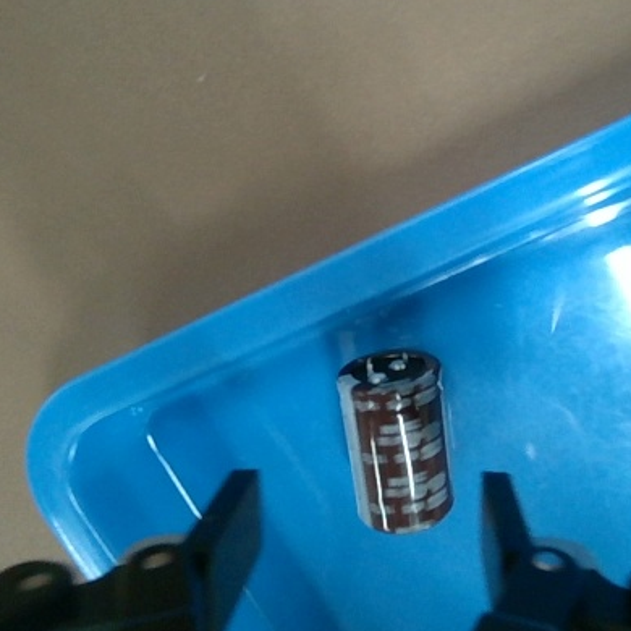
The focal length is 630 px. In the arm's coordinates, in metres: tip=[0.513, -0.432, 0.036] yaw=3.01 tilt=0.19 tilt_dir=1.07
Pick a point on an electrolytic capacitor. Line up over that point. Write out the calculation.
Electrolytic capacitor: at (390, 392)
Where the gripper would land: (373, 498)
Offset right in the picture ~ 0.005 m
Offset up in the picture ~ 0.033 m
Picture right, in the arm's axes = (cos(yaw), sin(yaw)) = (cos(3.01), sin(3.01)) = (-0.991, 0.131)
Picture up, in the arm's axes = (-sin(yaw), cos(yaw)) = (-0.131, -0.991)
Move = offset right * picture right + offset up * picture up = 0.005 * (-0.991, 0.131) + 0.033 * (-0.131, -0.991) = (-0.009, -0.032) m
Goal = tip + move = (0.513, -0.432) + (-0.009, -0.032) = (0.504, -0.464) m
Distance to move = sqrt((-0.009)**2 + (-0.032)**2) = 0.033 m
Lined up to begin with (within 0.02 m)? 0.033 >= 0.02, so no
